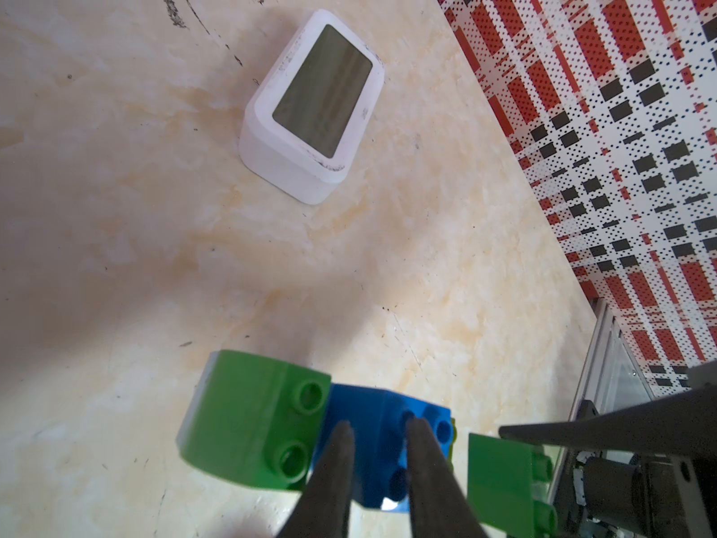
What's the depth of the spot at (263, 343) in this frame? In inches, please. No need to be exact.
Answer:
8 inches.
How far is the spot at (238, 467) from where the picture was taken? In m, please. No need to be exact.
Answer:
0.08 meters.
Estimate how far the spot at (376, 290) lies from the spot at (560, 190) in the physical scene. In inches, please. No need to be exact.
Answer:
16 inches.
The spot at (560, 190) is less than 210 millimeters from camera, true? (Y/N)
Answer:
N.
